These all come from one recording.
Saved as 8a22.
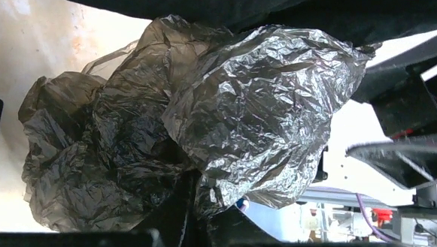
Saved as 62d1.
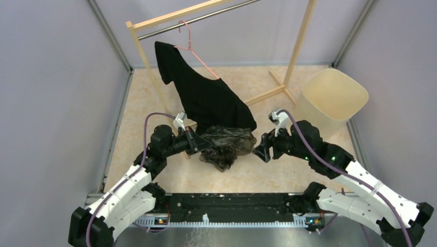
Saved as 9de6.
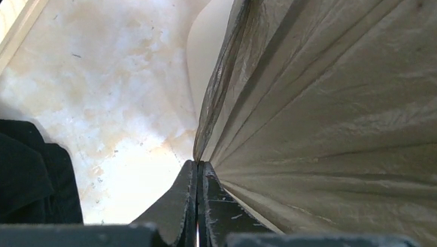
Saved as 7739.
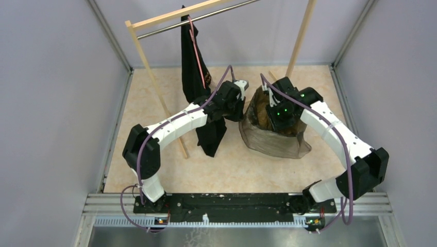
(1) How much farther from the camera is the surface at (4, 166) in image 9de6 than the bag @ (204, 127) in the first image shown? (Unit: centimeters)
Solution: 9.3 centimeters
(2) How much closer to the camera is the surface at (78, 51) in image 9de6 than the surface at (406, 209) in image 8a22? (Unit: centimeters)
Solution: 35.5 centimeters
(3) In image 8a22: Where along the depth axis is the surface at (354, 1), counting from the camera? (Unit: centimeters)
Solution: approx. 18.4 centimeters
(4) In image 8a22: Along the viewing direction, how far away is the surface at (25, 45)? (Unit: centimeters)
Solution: approx. 24.5 centimeters
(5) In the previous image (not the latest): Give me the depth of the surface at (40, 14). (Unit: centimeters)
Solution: approx. 24.4 centimeters
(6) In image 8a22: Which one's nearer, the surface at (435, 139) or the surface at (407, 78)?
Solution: the surface at (435, 139)
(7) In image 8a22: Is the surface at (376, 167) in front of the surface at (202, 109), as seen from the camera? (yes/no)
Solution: no
